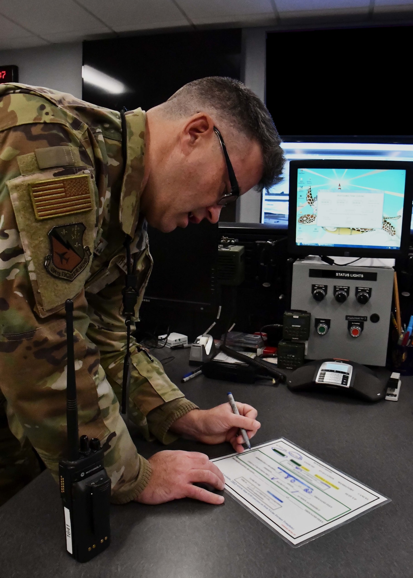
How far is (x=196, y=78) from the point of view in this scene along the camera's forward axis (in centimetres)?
405

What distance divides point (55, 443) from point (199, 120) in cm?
63

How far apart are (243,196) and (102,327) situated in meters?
3.34

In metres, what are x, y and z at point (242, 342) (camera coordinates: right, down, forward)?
(0.13, 0.18, 1.61)

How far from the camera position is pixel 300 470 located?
89 cm

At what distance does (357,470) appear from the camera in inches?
35.3

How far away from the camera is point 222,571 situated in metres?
0.64

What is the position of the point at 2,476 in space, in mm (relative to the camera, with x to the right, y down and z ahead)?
(-470, 432, 1068)

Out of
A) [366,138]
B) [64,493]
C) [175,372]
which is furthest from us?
[366,138]

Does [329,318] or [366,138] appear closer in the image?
[329,318]

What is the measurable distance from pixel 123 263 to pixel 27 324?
1.21ft

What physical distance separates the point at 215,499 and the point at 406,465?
1.33 feet

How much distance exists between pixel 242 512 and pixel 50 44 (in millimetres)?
5186

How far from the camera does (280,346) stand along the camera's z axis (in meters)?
1.44

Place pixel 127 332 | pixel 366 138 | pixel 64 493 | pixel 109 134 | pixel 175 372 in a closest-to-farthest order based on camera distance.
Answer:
pixel 64 493 < pixel 109 134 < pixel 127 332 < pixel 175 372 < pixel 366 138

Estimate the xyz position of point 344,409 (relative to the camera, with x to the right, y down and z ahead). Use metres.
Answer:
(0.35, 0.31, 1.18)

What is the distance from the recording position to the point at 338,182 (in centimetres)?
144

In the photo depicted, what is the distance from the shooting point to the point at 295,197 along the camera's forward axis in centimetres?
148

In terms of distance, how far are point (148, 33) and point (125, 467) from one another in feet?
14.4

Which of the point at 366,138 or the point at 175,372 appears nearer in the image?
the point at 175,372

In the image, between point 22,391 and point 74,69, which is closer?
point 22,391

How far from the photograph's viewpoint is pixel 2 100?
2.37ft

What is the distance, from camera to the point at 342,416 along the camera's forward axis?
3.73 ft
